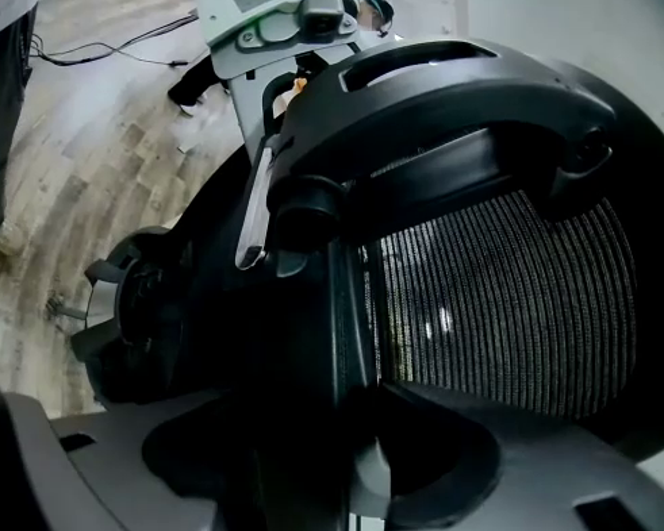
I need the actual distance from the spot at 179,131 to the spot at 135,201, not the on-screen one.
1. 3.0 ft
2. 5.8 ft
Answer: 1. 3.0 ft
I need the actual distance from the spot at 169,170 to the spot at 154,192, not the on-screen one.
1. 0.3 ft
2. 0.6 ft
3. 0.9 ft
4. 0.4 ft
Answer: 3. 0.9 ft
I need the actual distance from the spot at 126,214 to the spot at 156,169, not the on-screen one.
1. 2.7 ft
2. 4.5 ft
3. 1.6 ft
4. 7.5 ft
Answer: 3. 1.6 ft
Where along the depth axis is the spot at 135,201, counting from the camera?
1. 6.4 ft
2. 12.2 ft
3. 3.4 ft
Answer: 3. 3.4 ft
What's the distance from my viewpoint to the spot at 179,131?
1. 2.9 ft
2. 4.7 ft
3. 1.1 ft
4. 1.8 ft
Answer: 2. 4.7 ft
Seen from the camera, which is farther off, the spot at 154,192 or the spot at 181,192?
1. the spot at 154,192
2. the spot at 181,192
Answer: 2. the spot at 181,192
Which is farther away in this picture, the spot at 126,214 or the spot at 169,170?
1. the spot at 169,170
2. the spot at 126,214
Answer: 1. the spot at 169,170
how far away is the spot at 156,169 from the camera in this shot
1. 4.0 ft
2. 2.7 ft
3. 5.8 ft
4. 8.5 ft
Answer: 1. 4.0 ft
